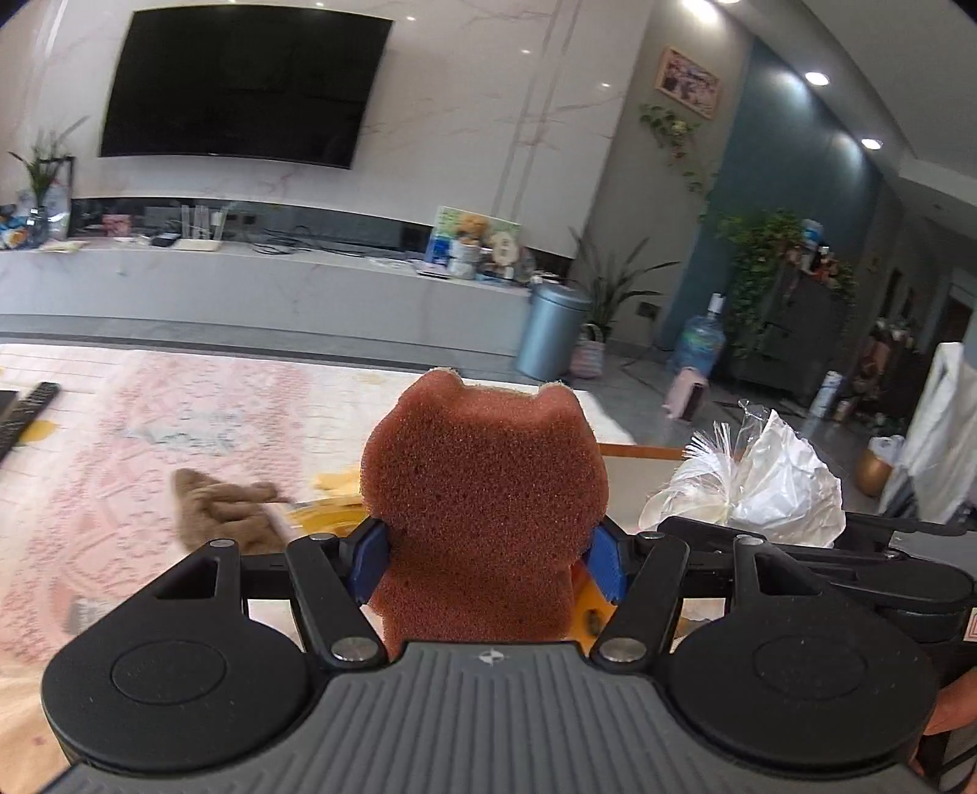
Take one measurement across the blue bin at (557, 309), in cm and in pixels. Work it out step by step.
Real size ≈ 22.3 cm
Opposite edges: (527, 324), (576, 341)
Size in pixels = √((576 - 527)² + (341 - 324)²) = 52 px
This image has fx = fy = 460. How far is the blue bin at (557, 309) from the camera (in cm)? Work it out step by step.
Distance from the camera = focal length · real size / size in pixels = 460 · 22.3 / 52 = 197.3 cm
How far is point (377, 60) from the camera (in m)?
1.382
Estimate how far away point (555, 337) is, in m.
1.902
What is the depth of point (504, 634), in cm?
13.0
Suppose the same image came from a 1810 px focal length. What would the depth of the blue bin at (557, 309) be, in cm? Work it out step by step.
Distance from the camera = focal length · real size / size in pixels = 1810 · 22.3 / 52 = 776.2 cm
